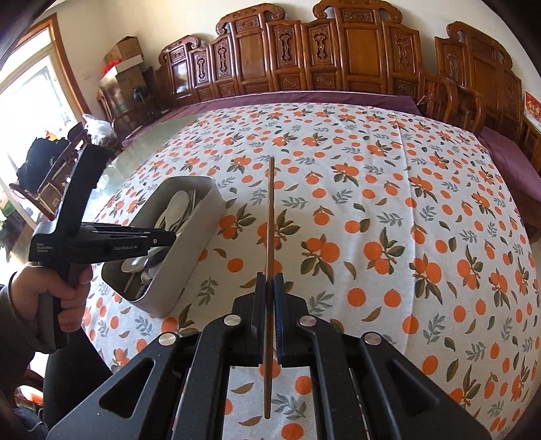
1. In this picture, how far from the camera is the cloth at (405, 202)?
~25.7 centimetres
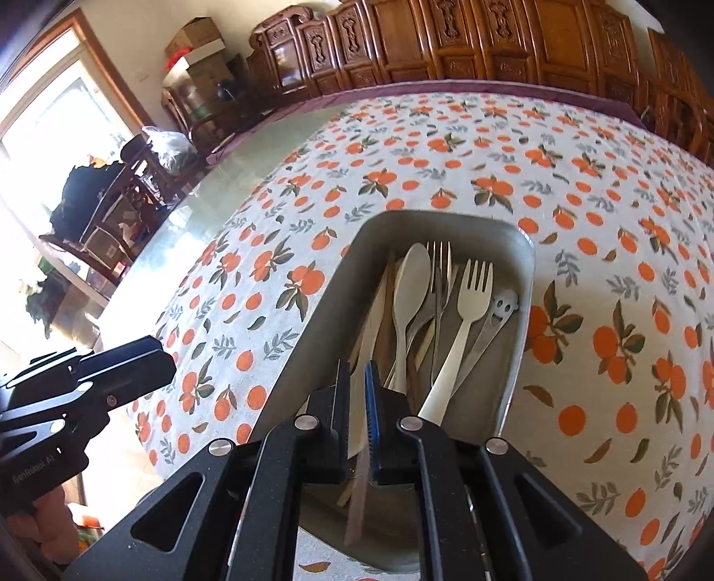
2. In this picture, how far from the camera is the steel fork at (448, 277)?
~19.5 centimetres
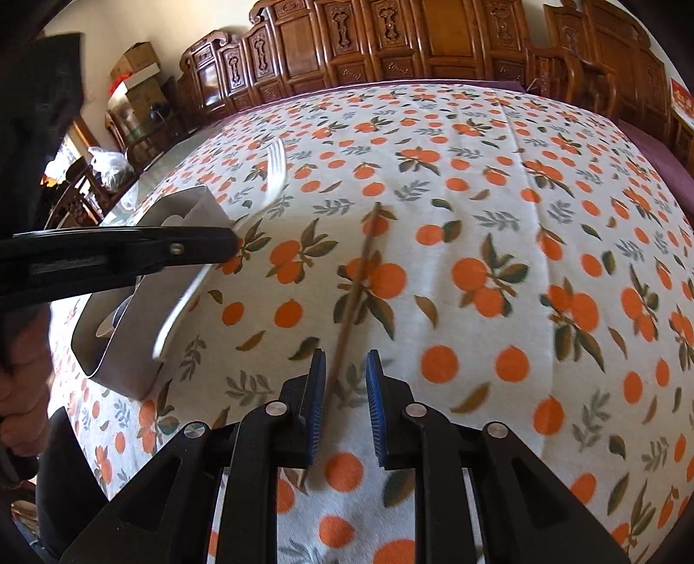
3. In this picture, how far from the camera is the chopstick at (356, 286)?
~17.3 centimetres
